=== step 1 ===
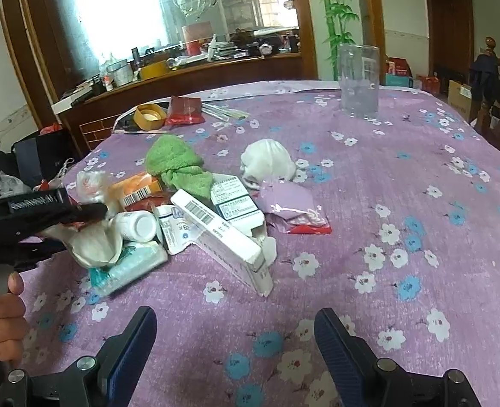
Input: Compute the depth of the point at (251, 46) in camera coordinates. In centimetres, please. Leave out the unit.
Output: 79.1
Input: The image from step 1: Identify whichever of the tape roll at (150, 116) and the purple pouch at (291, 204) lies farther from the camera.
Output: tape roll
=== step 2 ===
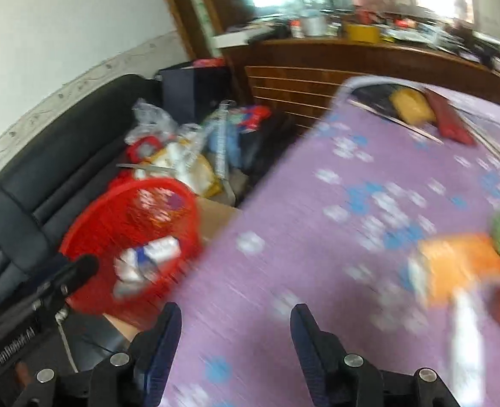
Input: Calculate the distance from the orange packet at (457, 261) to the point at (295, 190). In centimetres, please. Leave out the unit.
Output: 20.6
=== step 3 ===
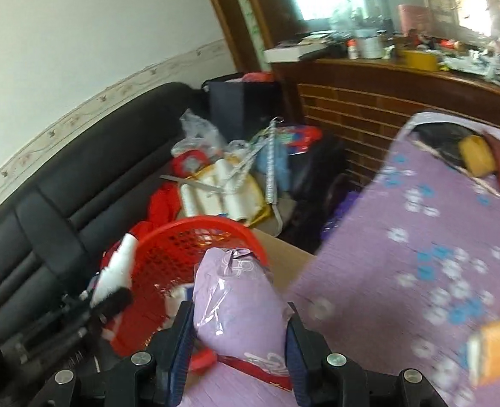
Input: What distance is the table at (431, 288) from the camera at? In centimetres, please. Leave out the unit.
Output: 21.9
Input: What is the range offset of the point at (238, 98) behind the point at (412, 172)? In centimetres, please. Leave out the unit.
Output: 64.5
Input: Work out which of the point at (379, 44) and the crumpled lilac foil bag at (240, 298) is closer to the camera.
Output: crumpled lilac foil bag at (240, 298)
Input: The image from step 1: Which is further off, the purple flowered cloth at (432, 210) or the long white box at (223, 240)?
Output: purple flowered cloth
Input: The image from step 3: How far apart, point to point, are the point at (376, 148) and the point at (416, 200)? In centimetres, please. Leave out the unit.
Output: 66.2
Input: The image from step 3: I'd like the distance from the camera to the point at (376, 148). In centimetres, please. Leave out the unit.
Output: 89.9
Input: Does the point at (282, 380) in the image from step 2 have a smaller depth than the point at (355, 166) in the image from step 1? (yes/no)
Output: yes
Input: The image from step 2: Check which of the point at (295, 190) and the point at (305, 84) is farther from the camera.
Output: point at (305, 84)
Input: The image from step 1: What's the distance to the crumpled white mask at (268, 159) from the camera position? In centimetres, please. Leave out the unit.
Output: 29.3
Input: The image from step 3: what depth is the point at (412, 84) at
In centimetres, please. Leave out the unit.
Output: 63.6
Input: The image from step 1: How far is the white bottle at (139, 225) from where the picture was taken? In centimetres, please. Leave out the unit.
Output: 22.4
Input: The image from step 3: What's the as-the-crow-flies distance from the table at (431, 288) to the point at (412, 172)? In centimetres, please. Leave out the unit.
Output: 20.8
